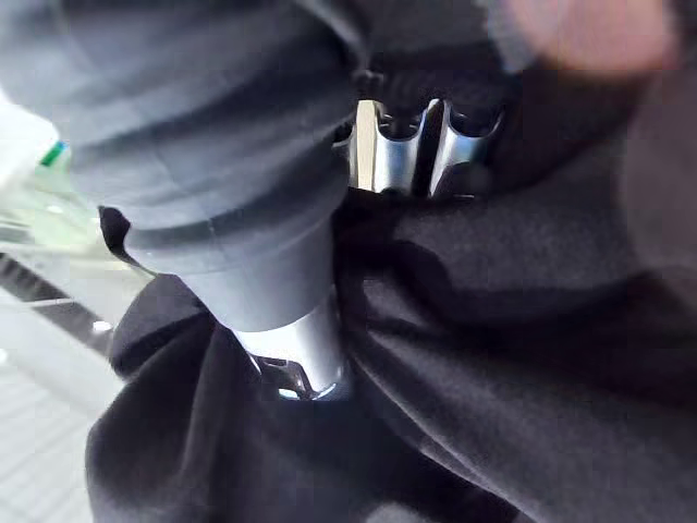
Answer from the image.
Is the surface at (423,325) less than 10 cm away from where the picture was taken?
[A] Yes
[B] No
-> [A] Yes
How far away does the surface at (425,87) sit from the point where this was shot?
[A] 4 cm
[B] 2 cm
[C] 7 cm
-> [C] 7 cm
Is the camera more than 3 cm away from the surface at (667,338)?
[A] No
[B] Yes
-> [B] Yes
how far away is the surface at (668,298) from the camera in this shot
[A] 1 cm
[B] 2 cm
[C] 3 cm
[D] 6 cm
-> [D] 6 cm
